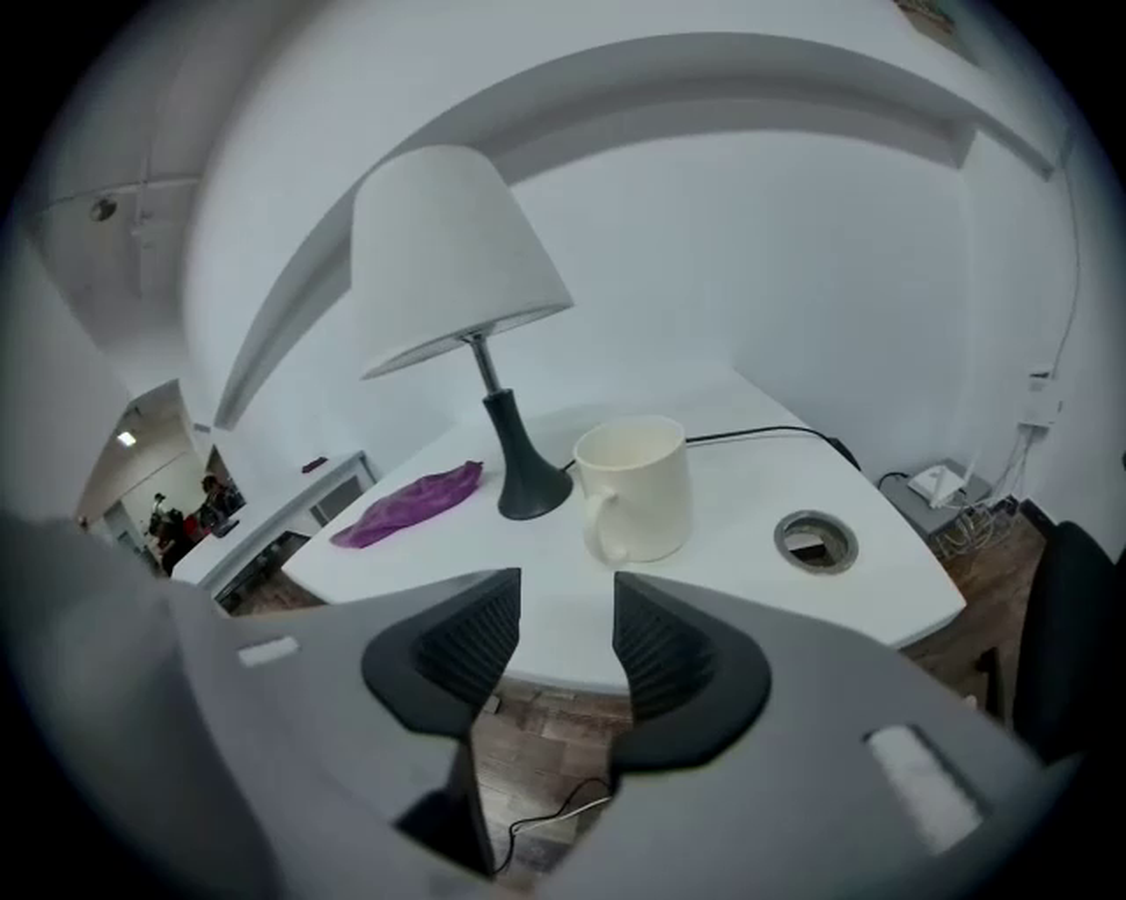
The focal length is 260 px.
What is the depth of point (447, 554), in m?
0.261
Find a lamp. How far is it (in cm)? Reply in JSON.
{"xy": [460, 264], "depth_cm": 15.3}
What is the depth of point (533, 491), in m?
0.288
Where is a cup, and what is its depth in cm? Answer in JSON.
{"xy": [634, 489], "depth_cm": 16.4}
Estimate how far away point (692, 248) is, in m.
0.444
